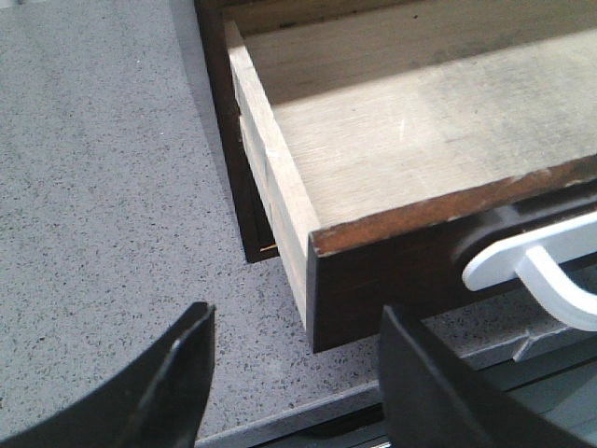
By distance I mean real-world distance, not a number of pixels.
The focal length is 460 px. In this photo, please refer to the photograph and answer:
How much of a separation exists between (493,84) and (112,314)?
30.3 cm

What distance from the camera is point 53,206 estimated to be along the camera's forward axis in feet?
1.301

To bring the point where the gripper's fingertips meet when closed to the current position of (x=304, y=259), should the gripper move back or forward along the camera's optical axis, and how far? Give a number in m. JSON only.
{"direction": "forward", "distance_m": 0.042}

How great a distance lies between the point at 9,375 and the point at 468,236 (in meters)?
0.306

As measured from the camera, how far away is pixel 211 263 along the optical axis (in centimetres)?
35.5

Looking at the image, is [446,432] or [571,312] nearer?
[446,432]

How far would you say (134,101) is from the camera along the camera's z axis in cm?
48.9

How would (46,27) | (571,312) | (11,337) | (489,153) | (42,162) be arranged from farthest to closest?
(46,27)
(42,162)
(11,337)
(489,153)
(571,312)

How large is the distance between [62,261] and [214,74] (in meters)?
0.225

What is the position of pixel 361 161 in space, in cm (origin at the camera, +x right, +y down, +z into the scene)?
(3.6, -2.5, 26.3)

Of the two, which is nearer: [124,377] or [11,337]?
[124,377]

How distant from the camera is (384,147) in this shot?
0.881 ft

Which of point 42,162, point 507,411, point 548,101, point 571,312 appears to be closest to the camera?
point 507,411

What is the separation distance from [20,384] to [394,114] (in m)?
0.295

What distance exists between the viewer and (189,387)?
0.090 m

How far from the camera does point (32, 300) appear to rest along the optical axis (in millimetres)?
340

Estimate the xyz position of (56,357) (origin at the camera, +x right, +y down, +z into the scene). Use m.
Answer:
(-0.163, 0.102, 0.311)

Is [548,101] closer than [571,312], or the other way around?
[571,312]

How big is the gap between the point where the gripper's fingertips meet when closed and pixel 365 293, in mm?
51

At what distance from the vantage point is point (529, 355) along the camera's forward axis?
0.320 metres

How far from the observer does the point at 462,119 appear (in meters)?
0.280

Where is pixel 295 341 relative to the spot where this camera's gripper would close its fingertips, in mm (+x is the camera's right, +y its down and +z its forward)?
(-2, 59, 198)

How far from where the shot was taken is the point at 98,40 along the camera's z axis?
567 millimetres

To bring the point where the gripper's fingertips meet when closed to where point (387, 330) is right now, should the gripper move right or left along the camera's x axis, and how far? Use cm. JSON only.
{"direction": "right", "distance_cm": 2.1}

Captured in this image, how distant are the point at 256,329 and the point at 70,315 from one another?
135mm

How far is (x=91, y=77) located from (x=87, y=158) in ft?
0.434

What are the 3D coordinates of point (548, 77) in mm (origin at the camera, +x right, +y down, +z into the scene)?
(160, -83, 299)
